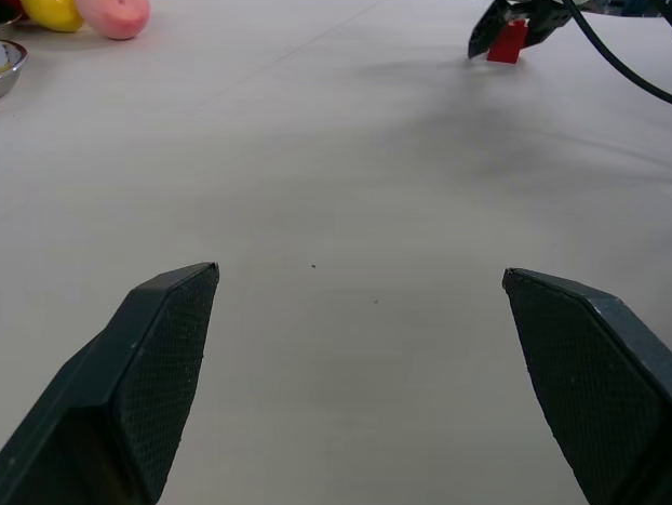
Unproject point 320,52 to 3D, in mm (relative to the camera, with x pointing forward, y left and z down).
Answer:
(482, 18, -227)

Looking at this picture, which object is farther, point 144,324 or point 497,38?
point 497,38

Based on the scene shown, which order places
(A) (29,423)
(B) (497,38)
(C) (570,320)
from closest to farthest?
(A) (29,423) < (C) (570,320) < (B) (497,38)

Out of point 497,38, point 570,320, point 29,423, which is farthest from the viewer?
point 497,38

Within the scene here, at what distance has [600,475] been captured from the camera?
0.07 m

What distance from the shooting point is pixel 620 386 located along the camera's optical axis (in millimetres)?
64

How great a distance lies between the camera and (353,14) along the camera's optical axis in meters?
0.59

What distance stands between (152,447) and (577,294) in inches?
2.99

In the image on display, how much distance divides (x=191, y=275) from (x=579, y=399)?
0.248 ft

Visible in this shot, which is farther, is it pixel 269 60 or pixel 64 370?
pixel 269 60

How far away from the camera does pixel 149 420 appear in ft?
0.21

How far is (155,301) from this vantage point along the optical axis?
72mm

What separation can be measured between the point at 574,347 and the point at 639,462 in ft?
0.06

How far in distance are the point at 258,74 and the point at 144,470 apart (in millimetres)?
431

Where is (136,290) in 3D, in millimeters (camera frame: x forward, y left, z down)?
(74, 35, 7)

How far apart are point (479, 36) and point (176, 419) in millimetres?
450

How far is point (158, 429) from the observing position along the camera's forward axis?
6.7 cm

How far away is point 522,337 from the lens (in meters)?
0.10

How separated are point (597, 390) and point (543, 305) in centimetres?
2.1

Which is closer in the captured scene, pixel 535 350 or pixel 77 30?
pixel 535 350

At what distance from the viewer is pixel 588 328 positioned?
71 mm

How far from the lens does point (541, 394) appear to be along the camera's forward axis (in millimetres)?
85

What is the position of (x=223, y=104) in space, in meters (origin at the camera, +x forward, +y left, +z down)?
(0.382, 0.102, -0.133)
